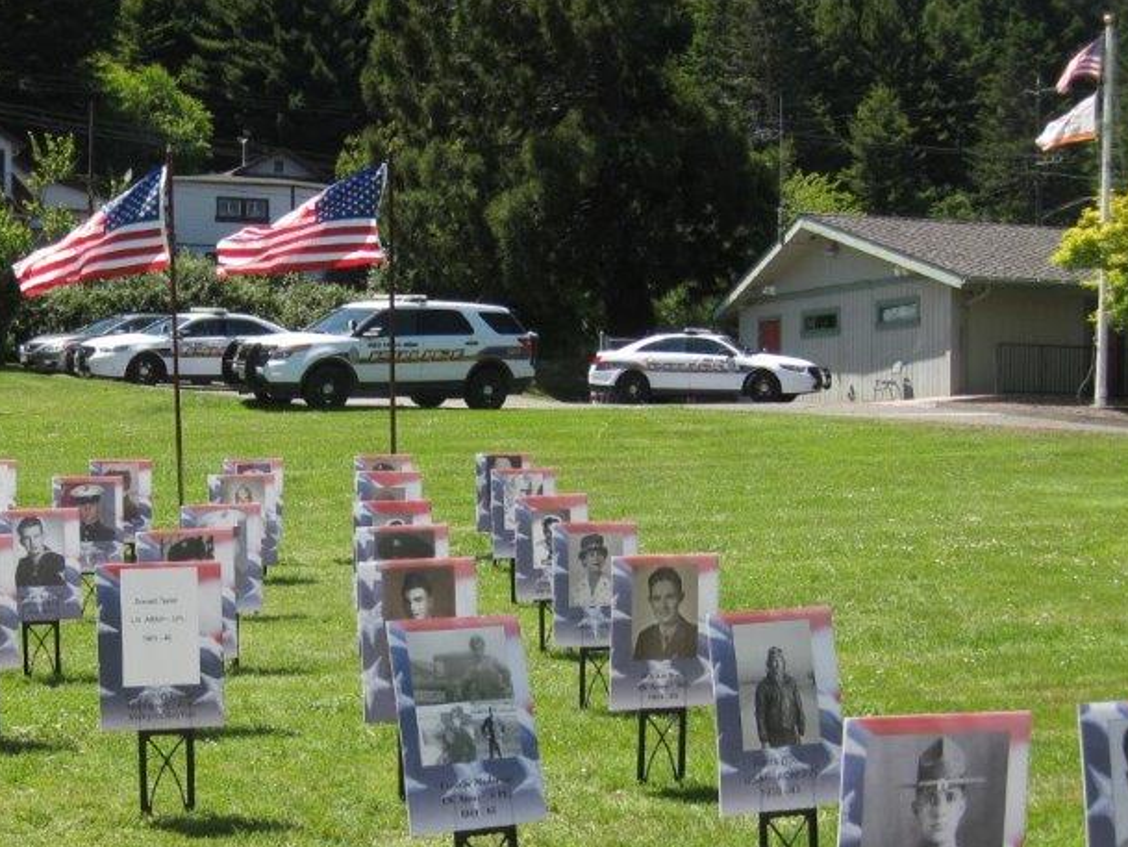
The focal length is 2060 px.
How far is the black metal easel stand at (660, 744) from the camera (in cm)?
1076.6
